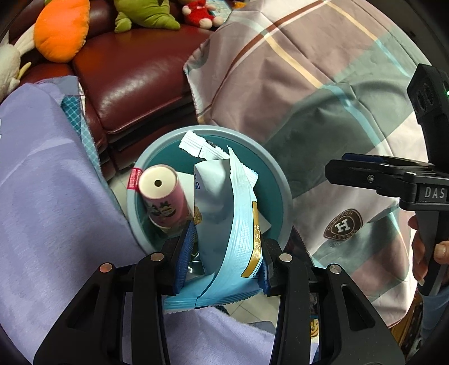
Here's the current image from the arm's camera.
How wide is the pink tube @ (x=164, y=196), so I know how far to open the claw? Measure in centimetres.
Approx. 5.6 centimetres
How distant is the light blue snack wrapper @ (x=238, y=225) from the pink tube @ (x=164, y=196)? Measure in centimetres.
Approx. 14.4 centimetres
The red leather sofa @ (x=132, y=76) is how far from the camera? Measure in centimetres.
Approx. 30.4 centimetres
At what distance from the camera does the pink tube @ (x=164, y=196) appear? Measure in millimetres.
Approx. 204 millimetres
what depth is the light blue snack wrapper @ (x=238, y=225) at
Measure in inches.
Approx. 3.2 inches
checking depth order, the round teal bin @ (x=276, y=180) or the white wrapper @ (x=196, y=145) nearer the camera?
The white wrapper
